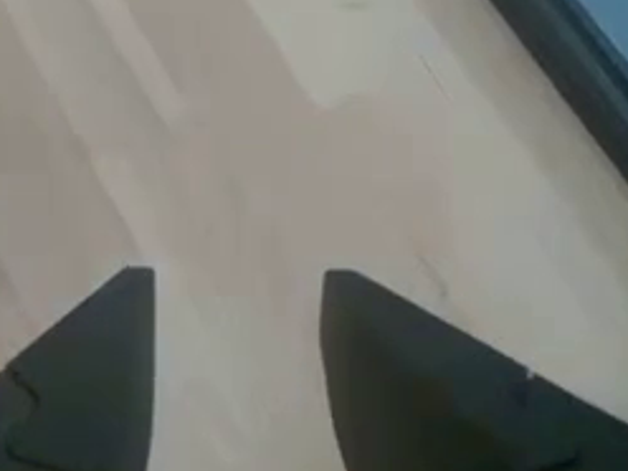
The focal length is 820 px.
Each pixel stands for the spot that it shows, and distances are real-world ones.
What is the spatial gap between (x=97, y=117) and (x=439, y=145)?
0.133 meters

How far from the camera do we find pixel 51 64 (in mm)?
302

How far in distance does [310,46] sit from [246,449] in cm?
15.7

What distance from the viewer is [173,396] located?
0.279 metres

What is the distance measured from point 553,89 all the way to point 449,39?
47 millimetres

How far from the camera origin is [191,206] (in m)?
0.301

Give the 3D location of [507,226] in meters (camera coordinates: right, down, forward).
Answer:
(0.071, -0.004, 0.331)

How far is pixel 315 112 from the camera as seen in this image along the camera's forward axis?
0.325m

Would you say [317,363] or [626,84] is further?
[626,84]

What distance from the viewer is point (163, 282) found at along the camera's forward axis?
0.290 meters

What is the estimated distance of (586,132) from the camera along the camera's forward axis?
353 millimetres

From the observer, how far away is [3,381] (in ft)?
0.233

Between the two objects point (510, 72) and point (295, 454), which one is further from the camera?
point (510, 72)

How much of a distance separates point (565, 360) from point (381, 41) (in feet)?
0.459

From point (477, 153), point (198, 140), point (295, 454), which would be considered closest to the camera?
point (295, 454)

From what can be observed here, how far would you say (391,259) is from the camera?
31.5 centimetres

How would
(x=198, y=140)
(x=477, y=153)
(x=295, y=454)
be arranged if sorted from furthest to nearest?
(x=477, y=153) > (x=198, y=140) > (x=295, y=454)

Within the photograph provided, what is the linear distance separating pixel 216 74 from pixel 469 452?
266 mm

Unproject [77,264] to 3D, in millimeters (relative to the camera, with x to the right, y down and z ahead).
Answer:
(-83, 10, 284)

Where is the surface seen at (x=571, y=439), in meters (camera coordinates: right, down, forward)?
(0.019, 0.015, 0.067)

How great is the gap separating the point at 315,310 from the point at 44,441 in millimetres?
241

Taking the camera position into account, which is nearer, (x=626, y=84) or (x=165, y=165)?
(x=165, y=165)

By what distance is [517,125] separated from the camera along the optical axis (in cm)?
34.6
